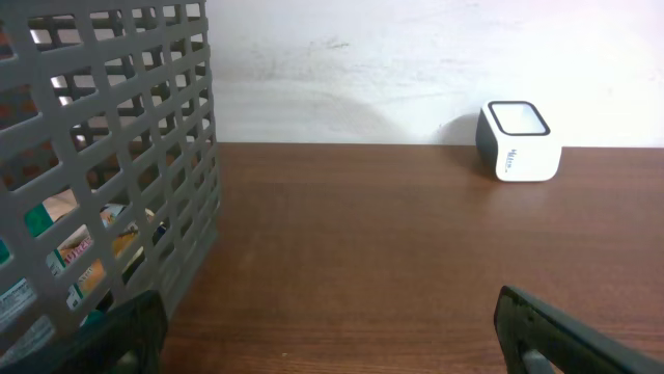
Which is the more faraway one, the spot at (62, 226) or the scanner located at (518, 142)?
The scanner located at (518, 142) is further.
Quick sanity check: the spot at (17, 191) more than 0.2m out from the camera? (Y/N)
N
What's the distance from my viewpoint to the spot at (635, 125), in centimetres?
It's 58.2cm away.
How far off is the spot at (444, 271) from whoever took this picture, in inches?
About 13.4in.
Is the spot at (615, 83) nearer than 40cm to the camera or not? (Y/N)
N
